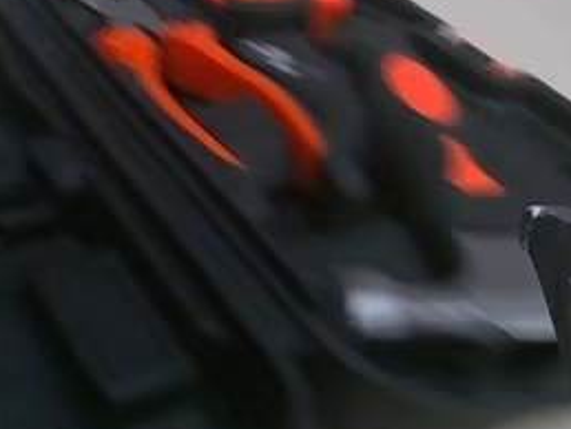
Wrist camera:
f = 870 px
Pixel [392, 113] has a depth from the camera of 0.265 meters.
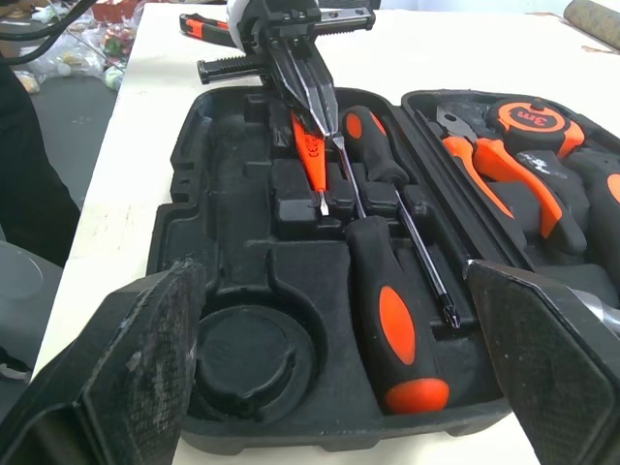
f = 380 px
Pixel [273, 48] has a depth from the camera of 0.240 meters.
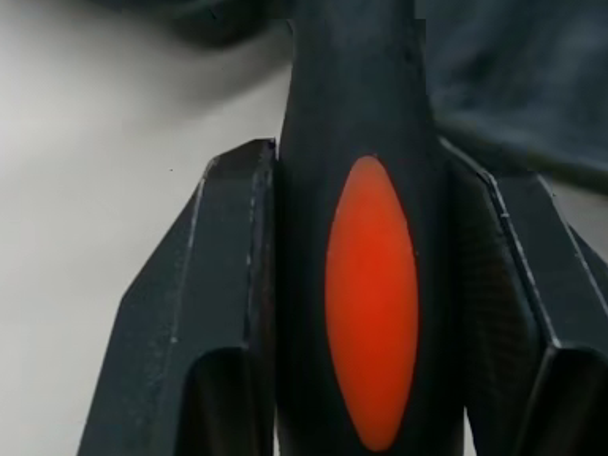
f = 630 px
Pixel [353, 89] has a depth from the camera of 0.075 meters.
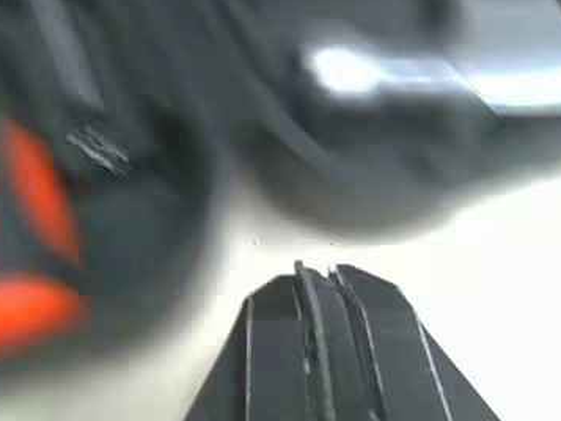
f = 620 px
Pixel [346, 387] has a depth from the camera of 0.064 meters.
